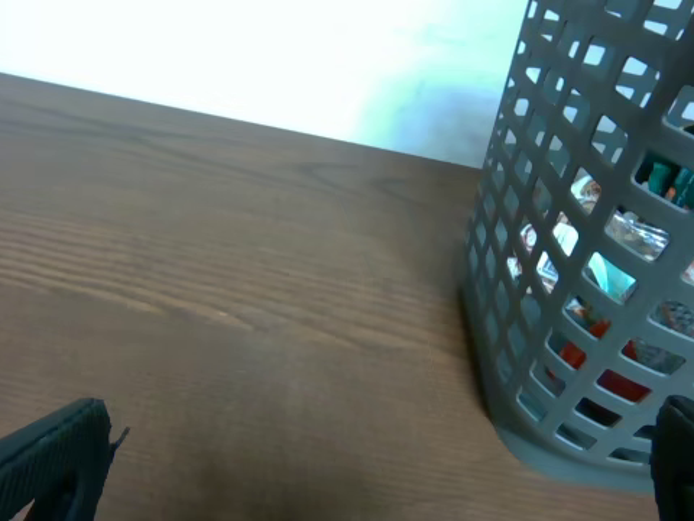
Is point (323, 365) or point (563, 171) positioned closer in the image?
point (563, 171)

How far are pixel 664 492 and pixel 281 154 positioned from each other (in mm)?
508

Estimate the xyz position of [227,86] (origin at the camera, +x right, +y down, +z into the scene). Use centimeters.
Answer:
(-14.8, -21.6, 57.9)

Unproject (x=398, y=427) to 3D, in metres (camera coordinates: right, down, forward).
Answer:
(0.031, 0.101, 0.284)

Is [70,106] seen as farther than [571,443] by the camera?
Yes

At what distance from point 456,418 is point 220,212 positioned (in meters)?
0.269

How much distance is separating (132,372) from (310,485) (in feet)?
0.409

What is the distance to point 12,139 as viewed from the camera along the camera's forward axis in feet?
1.501

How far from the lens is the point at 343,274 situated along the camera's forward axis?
1.286ft

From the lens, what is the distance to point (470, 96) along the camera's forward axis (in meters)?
0.576

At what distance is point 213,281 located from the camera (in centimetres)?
35.5

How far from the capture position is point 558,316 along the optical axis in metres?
0.219

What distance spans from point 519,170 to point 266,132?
0.381m

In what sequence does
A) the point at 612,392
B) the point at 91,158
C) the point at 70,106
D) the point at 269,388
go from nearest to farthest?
the point at 612,392 → the point at 269,388 → the point at 91,158 → the point at 70,106

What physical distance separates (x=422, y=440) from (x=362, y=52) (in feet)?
1.455

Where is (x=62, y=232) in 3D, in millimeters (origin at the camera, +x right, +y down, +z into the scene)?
(-224, -22, 364)

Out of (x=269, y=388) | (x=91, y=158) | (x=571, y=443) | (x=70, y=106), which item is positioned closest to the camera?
(x=571, y=443)

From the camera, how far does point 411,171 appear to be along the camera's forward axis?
1.900 ft

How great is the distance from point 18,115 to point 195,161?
205 millimetres

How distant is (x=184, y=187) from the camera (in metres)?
0.451

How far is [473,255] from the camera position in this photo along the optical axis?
35.2 centimetres

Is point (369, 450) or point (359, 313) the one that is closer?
point (369, 450)

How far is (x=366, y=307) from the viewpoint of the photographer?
36.5 cm
